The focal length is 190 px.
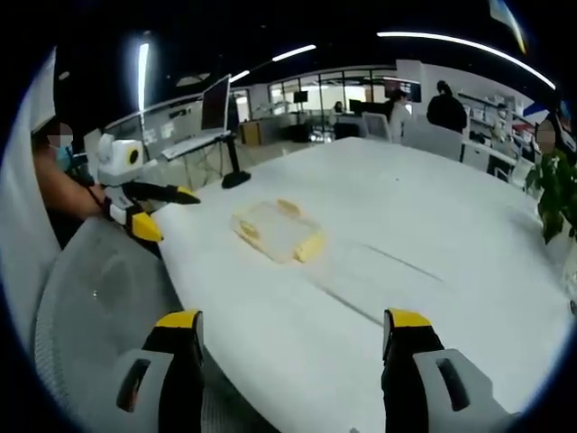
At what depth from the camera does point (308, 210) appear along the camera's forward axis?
39.7 cm

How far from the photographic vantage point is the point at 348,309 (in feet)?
0.665

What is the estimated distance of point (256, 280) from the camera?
257 millimetres

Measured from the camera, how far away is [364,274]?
0.243 meters

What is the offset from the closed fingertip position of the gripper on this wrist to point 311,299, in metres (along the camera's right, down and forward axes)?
(0.013, 0.041, 0.095)

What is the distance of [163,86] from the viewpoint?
11.362 feet

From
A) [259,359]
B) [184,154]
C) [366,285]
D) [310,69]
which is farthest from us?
[310,69]

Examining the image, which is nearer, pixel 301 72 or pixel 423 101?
pixel 423 101

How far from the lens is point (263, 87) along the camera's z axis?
16.003ft

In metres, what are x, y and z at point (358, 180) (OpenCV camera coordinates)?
(0.189, -0.116, 0.510)

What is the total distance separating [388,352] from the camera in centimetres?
6.6

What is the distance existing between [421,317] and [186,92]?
636.3 cm

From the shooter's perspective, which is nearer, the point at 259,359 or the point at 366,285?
the point at 259,359

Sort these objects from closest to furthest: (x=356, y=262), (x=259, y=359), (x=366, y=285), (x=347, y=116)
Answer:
(x=259, y=359) < (x=366, y=285) < (x=356, y=262) < (x=347, y=116)

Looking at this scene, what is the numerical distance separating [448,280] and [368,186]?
330 mm

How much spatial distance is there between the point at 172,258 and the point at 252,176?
15.83 inches

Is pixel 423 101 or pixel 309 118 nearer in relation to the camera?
pixel 423 101

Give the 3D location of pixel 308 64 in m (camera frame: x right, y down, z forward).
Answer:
(0.495, -4.631, 4.168)

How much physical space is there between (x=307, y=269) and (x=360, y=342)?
12.8 centimetres

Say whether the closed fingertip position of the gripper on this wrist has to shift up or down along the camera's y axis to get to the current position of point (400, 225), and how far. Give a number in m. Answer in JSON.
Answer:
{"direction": "up", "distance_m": 0.049}

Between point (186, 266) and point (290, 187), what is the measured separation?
33.5 centimetres

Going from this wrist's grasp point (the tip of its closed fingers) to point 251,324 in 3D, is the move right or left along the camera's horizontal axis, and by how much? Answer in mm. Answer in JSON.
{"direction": "left", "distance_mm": 59}

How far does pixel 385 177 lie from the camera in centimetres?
52.6

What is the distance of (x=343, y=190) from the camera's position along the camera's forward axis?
18.23 inches

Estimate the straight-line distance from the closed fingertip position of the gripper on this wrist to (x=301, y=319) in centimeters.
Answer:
9.3

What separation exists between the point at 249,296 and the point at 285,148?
443.2 centimetres

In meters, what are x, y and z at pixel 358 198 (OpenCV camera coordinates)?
(0.155, -0.056, 0.424)
